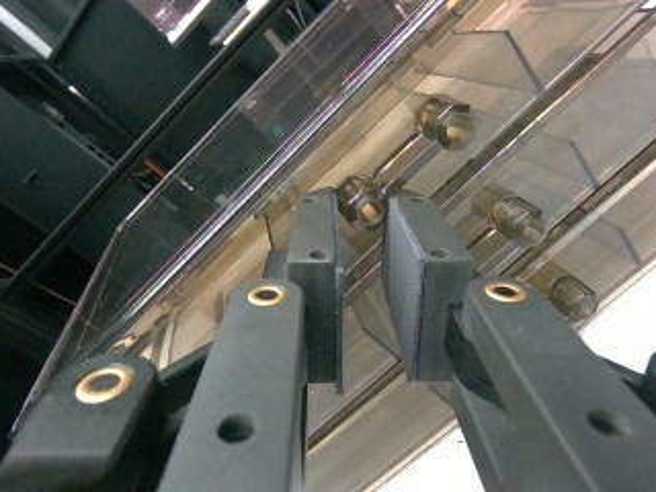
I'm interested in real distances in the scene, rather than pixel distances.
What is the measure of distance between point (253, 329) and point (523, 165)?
82mm

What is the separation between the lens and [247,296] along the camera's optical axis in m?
0.076

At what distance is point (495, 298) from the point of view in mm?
74

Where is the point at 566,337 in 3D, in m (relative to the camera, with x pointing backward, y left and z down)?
(-0.064, -0.035, 0.013)

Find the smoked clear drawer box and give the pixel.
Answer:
[521, 124]

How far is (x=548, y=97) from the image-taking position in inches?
4.18

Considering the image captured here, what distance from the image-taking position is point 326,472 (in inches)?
5.58

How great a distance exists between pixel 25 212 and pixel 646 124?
4.604 ft

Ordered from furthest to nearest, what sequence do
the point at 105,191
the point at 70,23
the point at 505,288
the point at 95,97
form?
the point at 95,97 → the point at 70,23 → the point at 105,191 → the point at 505,288

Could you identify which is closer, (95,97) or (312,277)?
(312,277)

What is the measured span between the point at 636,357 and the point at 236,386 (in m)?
0.121

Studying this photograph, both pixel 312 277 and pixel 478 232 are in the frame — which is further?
pixel 478 232

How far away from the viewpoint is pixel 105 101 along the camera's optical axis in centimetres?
166.0

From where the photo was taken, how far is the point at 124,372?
63 mm

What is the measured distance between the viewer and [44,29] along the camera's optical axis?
1.592 m

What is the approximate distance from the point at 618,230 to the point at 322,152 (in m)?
0.092

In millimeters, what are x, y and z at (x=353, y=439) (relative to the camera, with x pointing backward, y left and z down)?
(-139, -8, 61)

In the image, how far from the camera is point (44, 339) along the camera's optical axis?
3.600 ft
